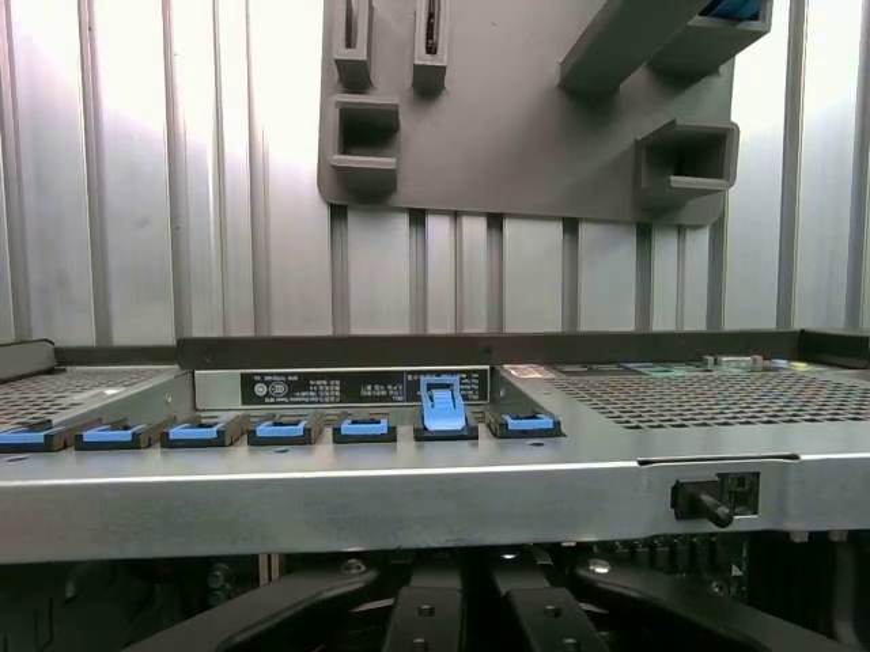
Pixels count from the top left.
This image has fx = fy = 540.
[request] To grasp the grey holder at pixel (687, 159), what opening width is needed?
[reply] Maybe 1.8 inches.
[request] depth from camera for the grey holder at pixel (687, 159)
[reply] 10.1 inches from the camera.
